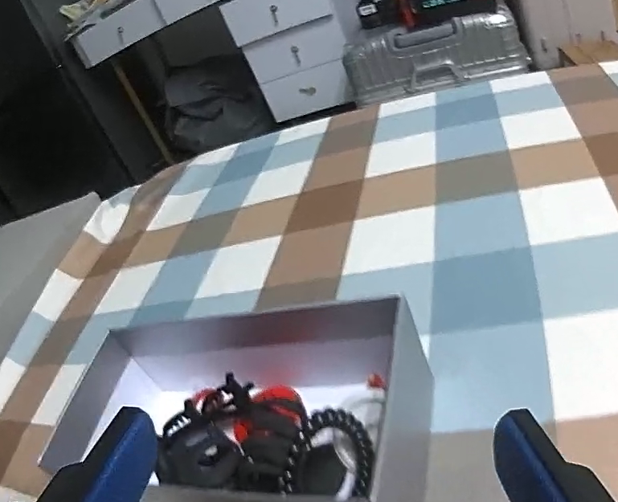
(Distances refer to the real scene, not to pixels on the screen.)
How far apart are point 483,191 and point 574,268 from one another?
108mm

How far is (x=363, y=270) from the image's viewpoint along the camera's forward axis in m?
0.331

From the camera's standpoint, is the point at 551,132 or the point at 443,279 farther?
the point at 551,132

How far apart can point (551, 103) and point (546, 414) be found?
32.3cm

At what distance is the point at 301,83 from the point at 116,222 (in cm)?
112.0

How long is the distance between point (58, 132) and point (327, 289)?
192.2 cm

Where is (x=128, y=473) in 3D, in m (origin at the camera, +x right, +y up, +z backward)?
(-0.039, -0.047, -0.094)

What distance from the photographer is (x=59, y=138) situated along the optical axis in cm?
186.1

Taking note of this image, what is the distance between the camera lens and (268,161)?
21.19 inches

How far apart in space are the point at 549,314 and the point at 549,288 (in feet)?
0.063

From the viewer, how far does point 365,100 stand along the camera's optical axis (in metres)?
1.281

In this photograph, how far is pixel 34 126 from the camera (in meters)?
1.852

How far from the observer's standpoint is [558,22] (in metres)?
1.163

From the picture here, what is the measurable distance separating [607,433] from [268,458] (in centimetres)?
14.7

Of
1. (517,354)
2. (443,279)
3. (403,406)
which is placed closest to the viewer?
(403,406)

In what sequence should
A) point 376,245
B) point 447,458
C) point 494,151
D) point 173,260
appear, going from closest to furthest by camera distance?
point 447,458
point 376,245
point 494,151
point 173,260

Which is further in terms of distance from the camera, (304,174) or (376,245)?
(304,174)

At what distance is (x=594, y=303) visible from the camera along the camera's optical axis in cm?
23.2

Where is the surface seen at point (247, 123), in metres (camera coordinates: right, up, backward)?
(-0.228, 0.469, -1.769)

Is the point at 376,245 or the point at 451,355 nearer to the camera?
the point at 451,355

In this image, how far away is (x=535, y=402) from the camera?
0.672ft

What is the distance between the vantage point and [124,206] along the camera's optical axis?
59.3 centimetres

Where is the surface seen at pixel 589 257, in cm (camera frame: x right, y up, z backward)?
(16.3, -0.2, -25.6)
